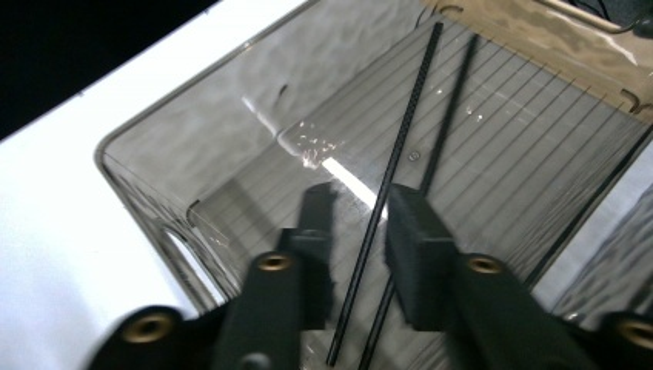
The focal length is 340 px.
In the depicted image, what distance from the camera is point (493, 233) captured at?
183mm

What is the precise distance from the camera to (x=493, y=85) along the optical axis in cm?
22.4

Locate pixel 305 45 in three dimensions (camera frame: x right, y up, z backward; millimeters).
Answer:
(-12, 79, -190)

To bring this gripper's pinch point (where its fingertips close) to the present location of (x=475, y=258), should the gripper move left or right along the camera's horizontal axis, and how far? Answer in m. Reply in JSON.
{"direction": "right", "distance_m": 0.022}

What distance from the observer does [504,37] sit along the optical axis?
0.240 m

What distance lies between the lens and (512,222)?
0.184 meters

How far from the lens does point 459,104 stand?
0.221 m

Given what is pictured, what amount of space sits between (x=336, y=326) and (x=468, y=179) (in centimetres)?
11.3

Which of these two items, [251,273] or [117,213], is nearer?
[251,273]

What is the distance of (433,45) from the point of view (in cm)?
24.4

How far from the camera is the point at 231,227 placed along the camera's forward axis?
20.2 centimetres

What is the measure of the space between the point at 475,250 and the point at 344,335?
8.3cm

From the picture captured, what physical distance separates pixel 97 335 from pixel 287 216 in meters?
0.124

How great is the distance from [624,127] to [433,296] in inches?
8.28

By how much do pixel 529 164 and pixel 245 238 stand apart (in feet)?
0.569

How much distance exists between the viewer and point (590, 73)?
0.704 ft

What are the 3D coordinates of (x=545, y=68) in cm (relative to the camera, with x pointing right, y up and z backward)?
(14.9, 7.9, -22.5)

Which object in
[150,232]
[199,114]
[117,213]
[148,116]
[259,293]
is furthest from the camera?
[117,213]

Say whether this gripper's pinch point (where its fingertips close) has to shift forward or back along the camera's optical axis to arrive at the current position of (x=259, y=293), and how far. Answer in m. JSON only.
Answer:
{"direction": "back", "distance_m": 0.052}

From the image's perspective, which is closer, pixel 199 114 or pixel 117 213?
pixel 199 114

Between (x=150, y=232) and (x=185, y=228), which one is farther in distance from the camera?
(x=185, y=228)

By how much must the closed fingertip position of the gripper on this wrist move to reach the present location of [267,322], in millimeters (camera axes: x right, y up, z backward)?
(-18, -16, 59)

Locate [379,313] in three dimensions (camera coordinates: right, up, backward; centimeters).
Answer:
(2.8, -6.6, -17.2)

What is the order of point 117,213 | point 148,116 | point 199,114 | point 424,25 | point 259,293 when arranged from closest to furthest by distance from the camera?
point 259,293 < point 148,116 < point 199,114 < point 117,213 < point 424,25

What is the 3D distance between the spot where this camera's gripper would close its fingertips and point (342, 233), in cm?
8.3

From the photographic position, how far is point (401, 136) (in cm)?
21.4

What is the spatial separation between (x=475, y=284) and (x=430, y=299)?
0.013 m
